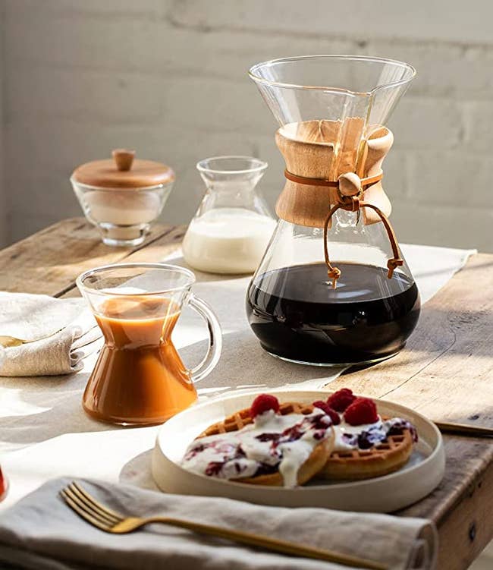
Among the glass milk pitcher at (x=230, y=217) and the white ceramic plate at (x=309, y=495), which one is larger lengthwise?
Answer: the white ceramic plate
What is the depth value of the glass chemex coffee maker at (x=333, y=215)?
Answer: 48.7 inches
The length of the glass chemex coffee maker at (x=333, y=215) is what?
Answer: 9.3 inches
